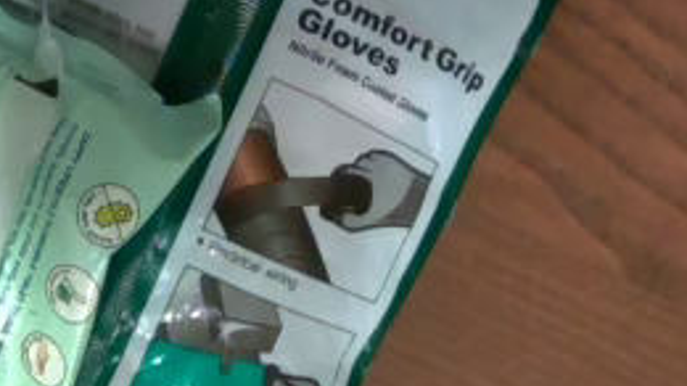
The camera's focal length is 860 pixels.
- How far is the point at 236,109 from where the picture was taken? Answer in a sentence.
- Looking through the camera, the point at 236,109 is about 19.7 centimetres away.
- Could you estimate how far the point at 527,75 is from the camera? Answer in a sentence.
- Relative to the camera, the point at 527,75 sits at a depth of 23.8 centimetres.
- What's the camera's distance to the point at 17,358? Answer in a sentence.
- Seen from the camera, the point at 17,358 lies at a depth of 17.5 centimetres.
- What's the distance to the point at 27,366 from the camera position? Answer in a sentence.
- Relative to the camera, the point at 27,366 sits at a depth of 17.5 centimetres.
- Give me the direct distance from the point at 527,75 to the point at 17,358. Answer in a sentence.
- From the point at 527,75 to the point at 17,358 it is 14.7 centimetres.
- In this image, is the point at 241,263 over 12 centimetres away from the camera?
- Yes
- Please determine how far apart the point at 27,366 and the point at 241,263 are. Answer in a sentence.
- A string stretched from the point at 27,366 to the point at 241,263 would measure 5.5 centimetres.
- From this vantage point, how far off is the point at 358,70? Answer in a sentence.
- The distance from the camera to the point at 358,70 is 20.6 centimetres.
